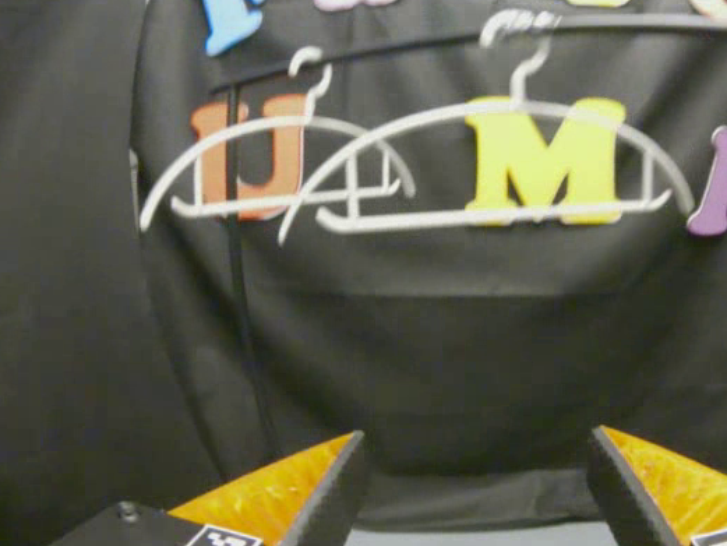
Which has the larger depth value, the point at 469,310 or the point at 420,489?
point at 420,489

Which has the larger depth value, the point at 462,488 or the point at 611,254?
point at 462,488

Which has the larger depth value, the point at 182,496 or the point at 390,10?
point at 182,496

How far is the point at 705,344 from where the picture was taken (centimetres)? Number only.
76.0

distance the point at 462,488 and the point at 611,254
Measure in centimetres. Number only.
74.6

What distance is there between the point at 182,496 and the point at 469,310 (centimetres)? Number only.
96.5

